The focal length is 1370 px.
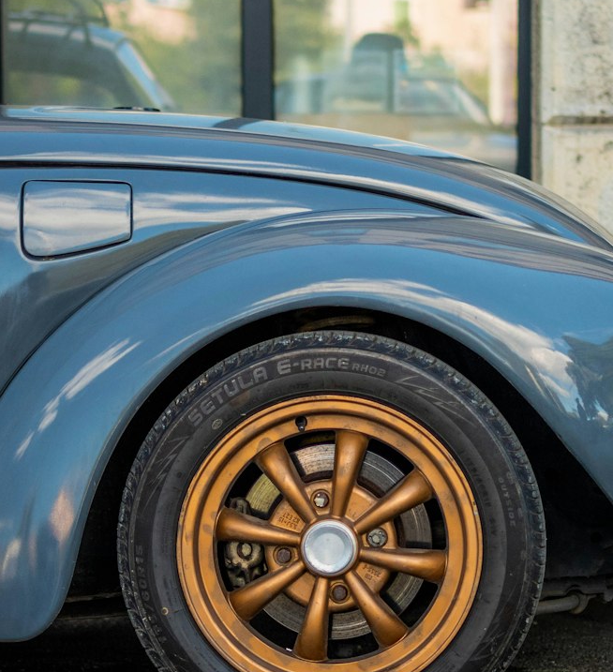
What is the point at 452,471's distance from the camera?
97.1 inches

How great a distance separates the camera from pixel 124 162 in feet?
8.59

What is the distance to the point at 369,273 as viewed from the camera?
249cm

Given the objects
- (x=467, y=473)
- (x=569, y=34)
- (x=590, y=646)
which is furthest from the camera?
(x=569, y=34)

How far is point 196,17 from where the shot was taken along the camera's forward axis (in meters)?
6.51

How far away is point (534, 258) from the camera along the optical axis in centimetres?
255

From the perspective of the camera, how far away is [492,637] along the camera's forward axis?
96.6 inches

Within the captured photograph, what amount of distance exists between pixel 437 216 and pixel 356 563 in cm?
68

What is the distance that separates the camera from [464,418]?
245cm

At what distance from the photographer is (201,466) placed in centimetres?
249

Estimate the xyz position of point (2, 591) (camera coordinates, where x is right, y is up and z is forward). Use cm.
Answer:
(-54, -46, 246)

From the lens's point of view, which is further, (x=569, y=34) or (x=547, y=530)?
(x=569, y=34)

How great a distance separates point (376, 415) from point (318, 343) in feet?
0.55

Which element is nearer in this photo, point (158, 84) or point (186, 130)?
point (186, 130)

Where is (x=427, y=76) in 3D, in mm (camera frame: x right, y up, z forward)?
(576, 1231, 6493)

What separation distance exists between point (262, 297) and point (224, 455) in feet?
0.97

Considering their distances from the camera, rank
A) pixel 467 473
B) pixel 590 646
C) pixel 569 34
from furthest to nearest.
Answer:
pixel 569 34 → pixel 590 646 → pixel 467 473

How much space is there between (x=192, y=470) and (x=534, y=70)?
3.95 m

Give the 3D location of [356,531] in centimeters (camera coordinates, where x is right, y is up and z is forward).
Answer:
(9, -36, 251)

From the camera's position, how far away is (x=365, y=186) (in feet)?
8.81

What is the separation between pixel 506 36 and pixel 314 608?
4.48m

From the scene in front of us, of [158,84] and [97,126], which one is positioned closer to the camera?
[97,126]

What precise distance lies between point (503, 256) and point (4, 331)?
94 cm
